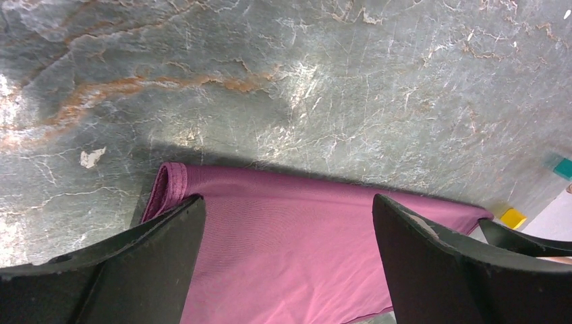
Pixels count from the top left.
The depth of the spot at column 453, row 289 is seven centimetres.
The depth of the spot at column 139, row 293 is eight centimetres.
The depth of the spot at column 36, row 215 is eleven centimetres.
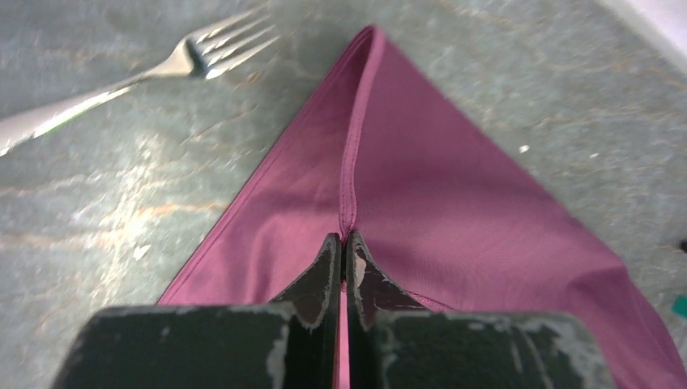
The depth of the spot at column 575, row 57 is thirty-two centimetres.
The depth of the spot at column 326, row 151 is twenty-five centimetres.
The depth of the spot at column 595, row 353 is three centimetres.
